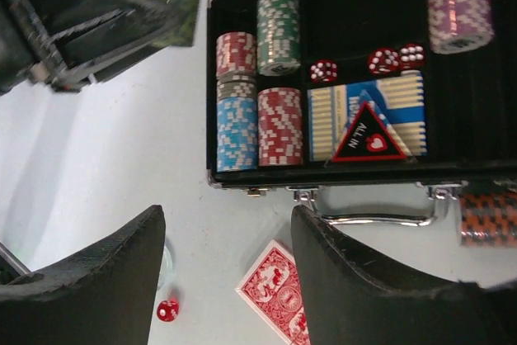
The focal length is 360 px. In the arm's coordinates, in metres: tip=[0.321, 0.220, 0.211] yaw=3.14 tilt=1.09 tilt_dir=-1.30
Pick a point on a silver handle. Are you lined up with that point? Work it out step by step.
Silver handle: pixel (442, 193)
Spot straight below the gripper: (333, 215)
Gap right in the image ≈ 0.087 m
Gap up in the image ≈ 0.014 m
Image right, in the arm's axes = (cos(yaw), sin(yaw)) = (cos(3.14), sin(3.14)) = (-1.000, 0.002)
Image up, in the arm's axes = (-sin(yaw), cos(yaw)) = (-0.002, -1.000)
Move = gap right · image right + gap up · image up = 0.087 · (-1.000, 0.002) + 0.014 · (-0.002, -1.000) = (-0.087, -0.014) m
Target = tip + move = (0.321, 0.220) + (-0.087, -0.014) = (0.234, 0.206) m
Distance to move = √((-0.087)² + (-0.014)²) = 0.088 m
Lined up (within 0.02 m)? 0.088 ≥ 0.02, so no
